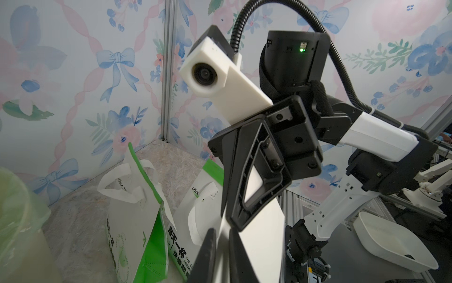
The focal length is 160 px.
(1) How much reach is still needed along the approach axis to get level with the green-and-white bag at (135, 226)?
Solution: 15.2 cm.
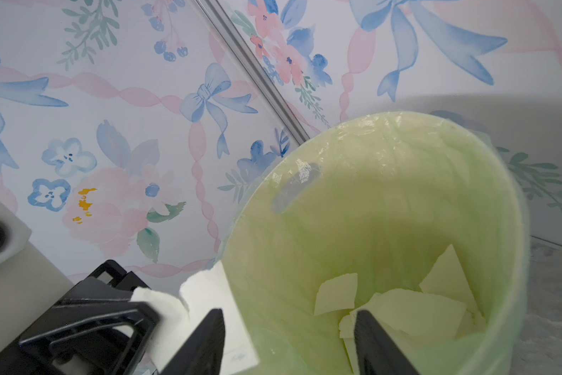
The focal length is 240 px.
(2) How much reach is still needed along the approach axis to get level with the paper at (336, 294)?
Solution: 20.1 cm.
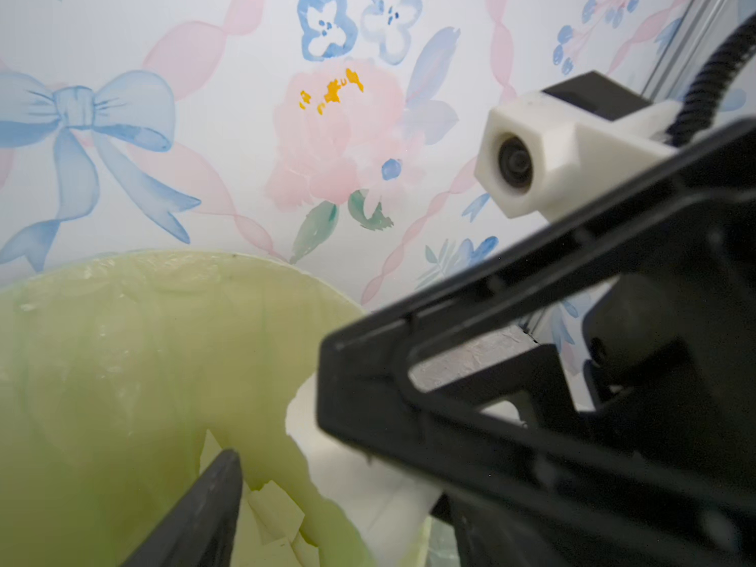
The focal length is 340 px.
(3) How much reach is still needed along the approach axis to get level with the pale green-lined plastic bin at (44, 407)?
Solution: 9.3 cm.
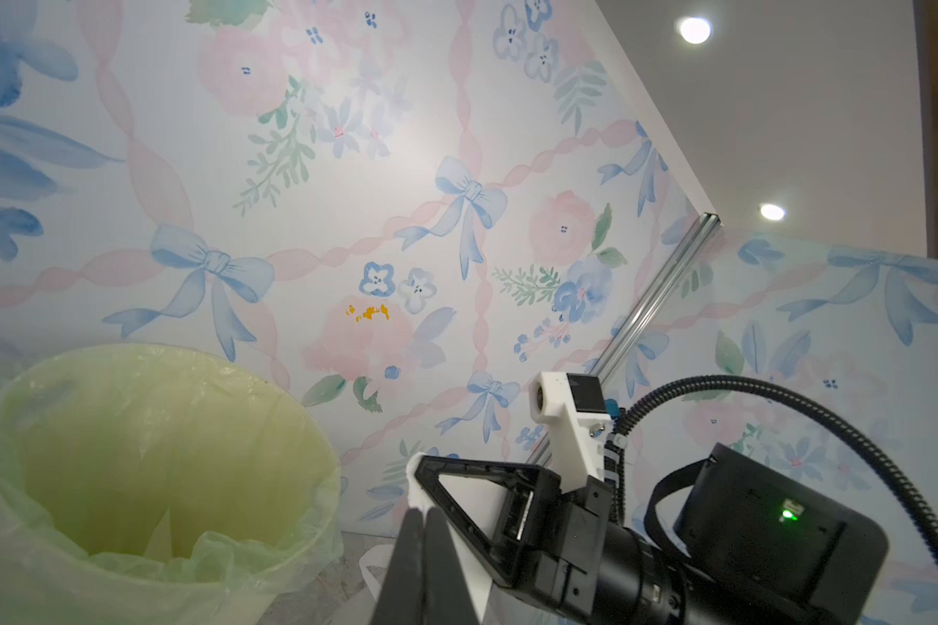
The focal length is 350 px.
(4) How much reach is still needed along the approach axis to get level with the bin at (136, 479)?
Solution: 20.7 cm.
